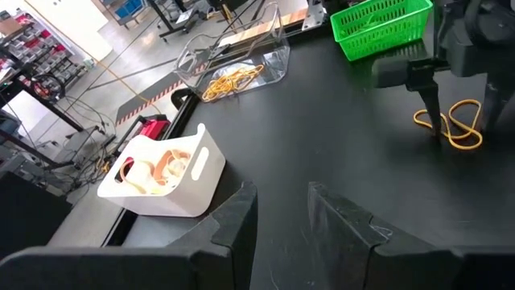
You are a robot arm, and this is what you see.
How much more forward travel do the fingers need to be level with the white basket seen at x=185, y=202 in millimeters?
236 mm
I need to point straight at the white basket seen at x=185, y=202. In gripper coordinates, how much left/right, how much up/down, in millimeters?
left: 120 mm, down: 152 mm
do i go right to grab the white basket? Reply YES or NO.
NO
